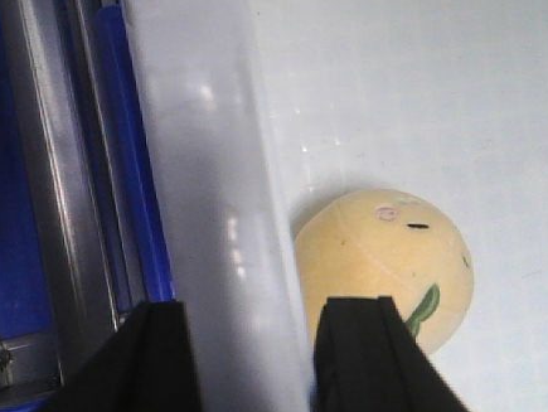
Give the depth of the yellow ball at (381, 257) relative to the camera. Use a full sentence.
The distance between the lens and the yellow ball at (381, 257) is 24.6 centimeters.
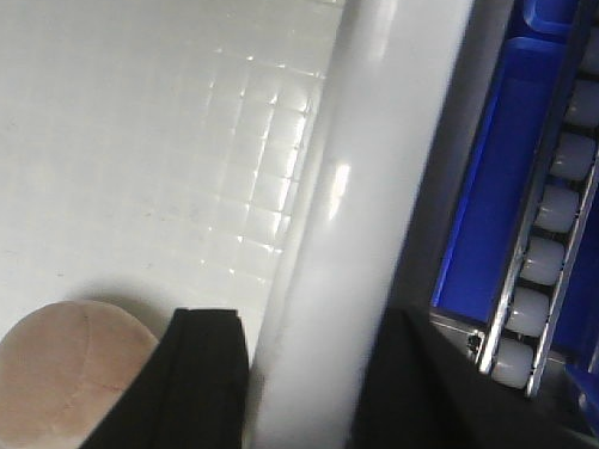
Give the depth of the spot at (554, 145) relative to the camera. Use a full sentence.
The distance between the lens and the spot at (554, 145) is 38.6 centimeters.
